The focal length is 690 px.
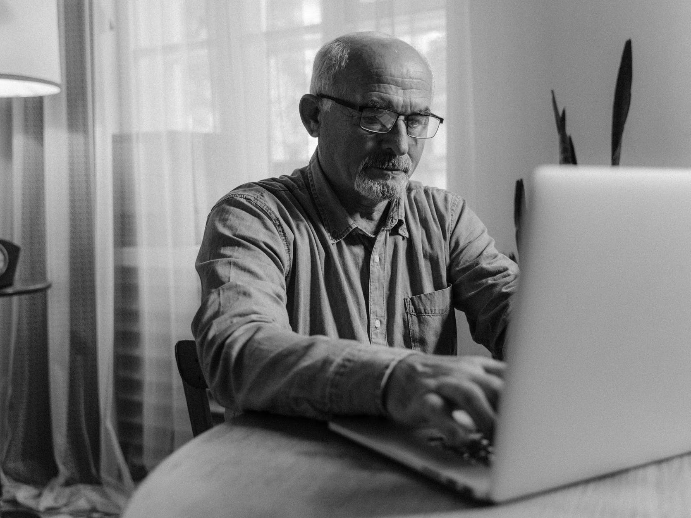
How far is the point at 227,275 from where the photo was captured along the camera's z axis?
3.38ft

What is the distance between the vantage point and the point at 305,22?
2.24 metres

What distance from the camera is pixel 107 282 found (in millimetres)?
2500

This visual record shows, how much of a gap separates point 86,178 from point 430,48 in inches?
52.7

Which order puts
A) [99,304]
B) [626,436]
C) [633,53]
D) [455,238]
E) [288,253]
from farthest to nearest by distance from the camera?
1. [99,304]
2. [633,53]
3. [455,238]
4. [288,253]
5. [626,436]

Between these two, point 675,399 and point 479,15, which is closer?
point 675,399

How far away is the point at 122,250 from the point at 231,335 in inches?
70.8

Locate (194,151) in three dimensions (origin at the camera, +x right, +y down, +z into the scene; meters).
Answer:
(-0.52, -0.37, 2.40)

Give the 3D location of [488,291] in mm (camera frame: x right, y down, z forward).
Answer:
(297, 68, 1428)

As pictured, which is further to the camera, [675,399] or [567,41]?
[567,41]

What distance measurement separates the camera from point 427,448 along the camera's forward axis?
65 cm

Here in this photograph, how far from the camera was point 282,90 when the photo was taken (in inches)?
89.9

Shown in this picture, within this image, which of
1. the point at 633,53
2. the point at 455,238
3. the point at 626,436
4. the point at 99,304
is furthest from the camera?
the point at 99,304

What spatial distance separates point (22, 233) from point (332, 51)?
5.60 feet

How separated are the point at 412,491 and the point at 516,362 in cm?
17

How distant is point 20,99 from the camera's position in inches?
101

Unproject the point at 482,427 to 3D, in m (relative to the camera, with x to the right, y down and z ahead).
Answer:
(0.12, 0.15, 0.61)

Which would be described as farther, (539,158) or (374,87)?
(539,158)

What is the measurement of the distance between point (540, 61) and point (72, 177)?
5.56 ft

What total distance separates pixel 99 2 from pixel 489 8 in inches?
53.5

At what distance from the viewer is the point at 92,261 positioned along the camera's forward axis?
2.58m

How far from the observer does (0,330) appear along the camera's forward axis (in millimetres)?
2662

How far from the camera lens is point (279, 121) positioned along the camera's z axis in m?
2.30
